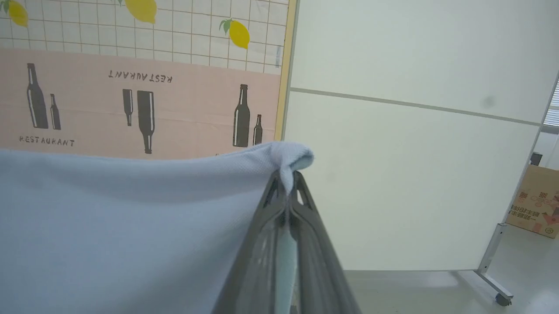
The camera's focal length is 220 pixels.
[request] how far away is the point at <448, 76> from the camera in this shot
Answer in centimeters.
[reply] 84.0 centimeters or so.
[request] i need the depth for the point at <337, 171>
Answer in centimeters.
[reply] Close to 89.6 centimeters.
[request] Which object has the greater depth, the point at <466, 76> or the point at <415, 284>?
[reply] The point at <415, 284> is deeper.
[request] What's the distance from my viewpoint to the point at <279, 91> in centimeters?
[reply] Somewhere near 65.6 centimeters.
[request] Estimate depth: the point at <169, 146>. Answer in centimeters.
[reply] I'd estimate 64.7 centimeters.
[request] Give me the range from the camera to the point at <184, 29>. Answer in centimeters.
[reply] Estimated at 58.7 centimeters.
